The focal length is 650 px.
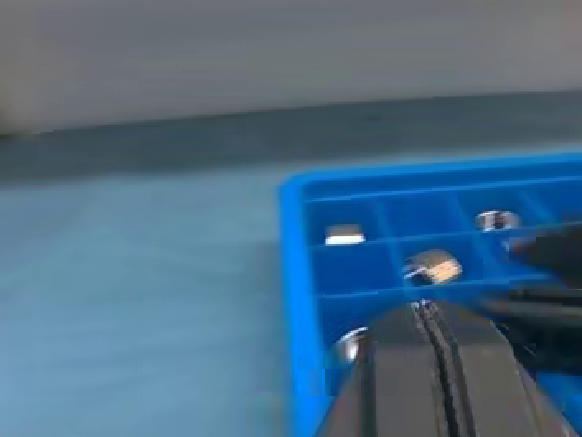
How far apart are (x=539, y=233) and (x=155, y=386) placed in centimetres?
20.7

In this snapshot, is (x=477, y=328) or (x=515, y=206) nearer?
(x=477, y=328)

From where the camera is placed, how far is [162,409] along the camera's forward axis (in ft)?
1.059

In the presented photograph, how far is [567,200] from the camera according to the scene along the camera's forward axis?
0.424 metres

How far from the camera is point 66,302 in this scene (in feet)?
1.392

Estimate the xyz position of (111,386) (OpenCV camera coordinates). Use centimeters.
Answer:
(-9.4, 8.9, 34.3)

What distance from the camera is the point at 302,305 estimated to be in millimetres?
301

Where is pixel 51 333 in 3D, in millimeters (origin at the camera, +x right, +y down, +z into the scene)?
(-141, 69, 393)

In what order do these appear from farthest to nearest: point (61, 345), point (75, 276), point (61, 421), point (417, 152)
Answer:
point (417, 152)
point (75, 276)
point (61, 345)
point (61, 421)

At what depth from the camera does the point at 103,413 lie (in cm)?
32.5

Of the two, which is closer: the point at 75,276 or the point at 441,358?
the point at 441,358

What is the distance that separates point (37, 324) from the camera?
0.404 meters

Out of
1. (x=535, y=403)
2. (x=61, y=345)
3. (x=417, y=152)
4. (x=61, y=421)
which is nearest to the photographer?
(x=535, y=403)

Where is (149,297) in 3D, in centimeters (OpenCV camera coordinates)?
(-8.9, 5.1, 41.9)

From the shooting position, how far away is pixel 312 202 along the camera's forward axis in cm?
42.5

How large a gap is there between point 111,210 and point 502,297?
39.5 centimetres

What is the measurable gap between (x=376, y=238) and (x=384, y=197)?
29 mm

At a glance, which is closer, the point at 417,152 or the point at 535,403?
the point at 535,403

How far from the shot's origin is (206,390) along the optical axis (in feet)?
1.095

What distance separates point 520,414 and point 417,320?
0.021 meters

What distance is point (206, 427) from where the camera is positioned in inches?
12.13

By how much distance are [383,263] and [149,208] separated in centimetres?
23.7

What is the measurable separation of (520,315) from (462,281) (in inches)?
6.36
